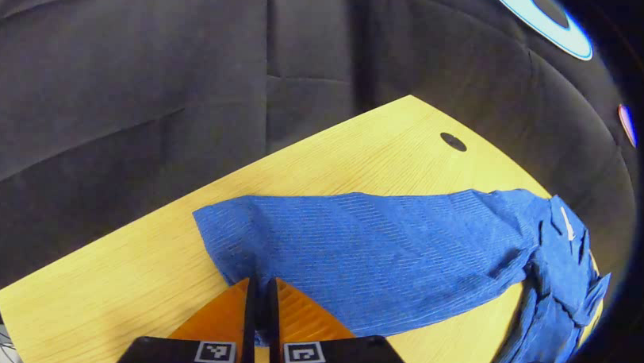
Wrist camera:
Assess if the spot at pixel 236,37 is at a larger distance from the camera than the spot at pixel 80,274. Write 1 for yes and 0 for no. -> 1
between the spot at pixel 257,148 and the spot at pixel 105,30 which is further from camera -> spot at pixel 257,148
Which is closer to where the photo was taken from, the spot at pixel 444,268 or the spot at pixel 428,86? -> spot at pixel 444,268
Is the spot at pixel 312,281 at less than 33 cm from the camera? Write 1 for yes and 0 for no. -> 1
Please determine how far apart the spot at pixel 236,37 and the spot at pixel 428,86 are. Give it in cm. Digits only. -> 41.7
How distant is the spot at pixel 444,268 from the spot at pixel 105,30 (cm)? Digits only. -> 57.1
